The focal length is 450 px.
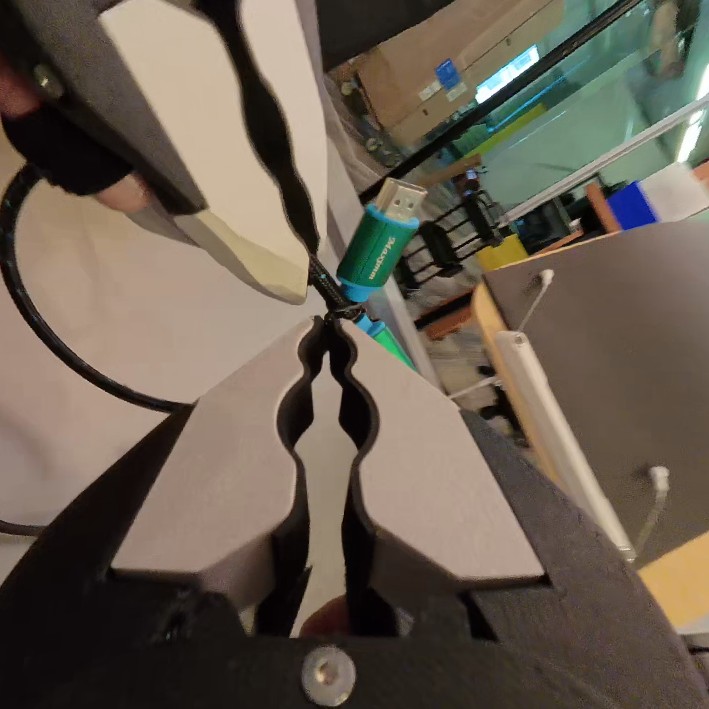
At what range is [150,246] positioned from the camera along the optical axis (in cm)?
33.8

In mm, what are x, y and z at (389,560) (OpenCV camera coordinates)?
(5, 32, 68)

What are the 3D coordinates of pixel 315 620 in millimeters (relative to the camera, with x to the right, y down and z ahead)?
(-27, 180, 297)

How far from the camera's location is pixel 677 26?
13.401 feet

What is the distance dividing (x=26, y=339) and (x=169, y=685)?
0.246 meters

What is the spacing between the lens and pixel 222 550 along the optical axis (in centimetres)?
6.5

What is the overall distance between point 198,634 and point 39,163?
0.112 m

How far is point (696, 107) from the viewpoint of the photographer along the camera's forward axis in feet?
11.289

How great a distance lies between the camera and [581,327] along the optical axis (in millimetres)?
442

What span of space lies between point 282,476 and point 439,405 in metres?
0.038

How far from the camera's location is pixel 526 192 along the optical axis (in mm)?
4672

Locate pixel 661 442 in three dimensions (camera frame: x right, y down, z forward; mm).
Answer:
(277, 80, 425)

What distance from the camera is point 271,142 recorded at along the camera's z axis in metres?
0.131

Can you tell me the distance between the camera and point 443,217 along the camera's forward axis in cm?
246.0

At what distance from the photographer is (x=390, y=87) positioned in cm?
367.7

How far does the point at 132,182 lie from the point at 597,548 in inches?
4.86

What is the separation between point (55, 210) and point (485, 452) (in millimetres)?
314
